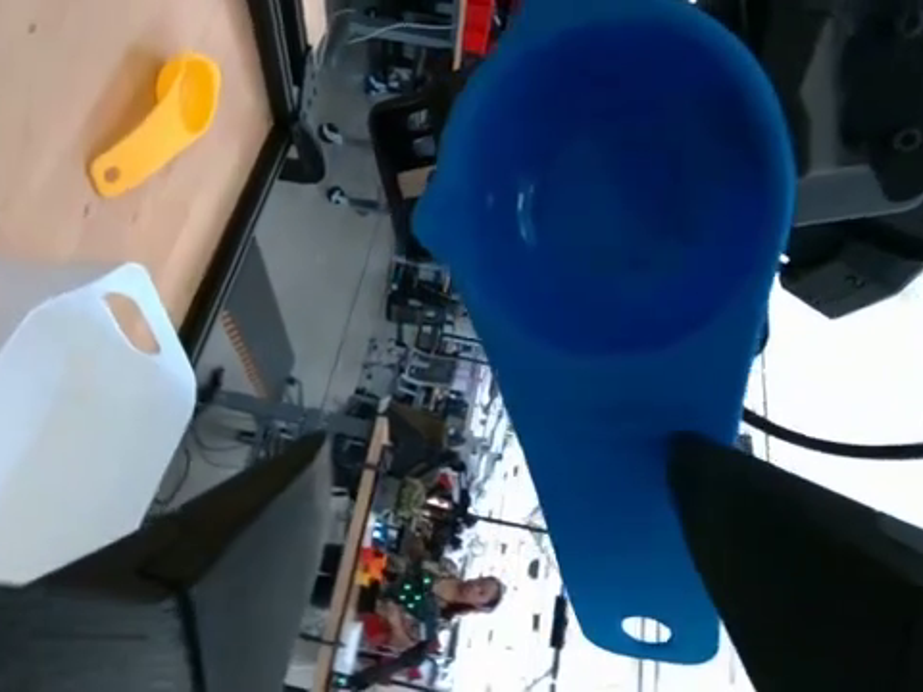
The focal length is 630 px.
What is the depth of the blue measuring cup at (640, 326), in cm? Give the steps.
Real span: about 4.8 cm
Edges: (463, 295), (754, 346)
Span in pixels = sqrt((754 - 463)^2 + (346 - 295)^2) = 295 px
Distance from the camera = focal length * real span / span in pixels = 630 * 4.8 / 295 = 10.3 cm
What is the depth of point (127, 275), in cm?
27.6
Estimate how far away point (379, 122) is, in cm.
20.4
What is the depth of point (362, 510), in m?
2.487
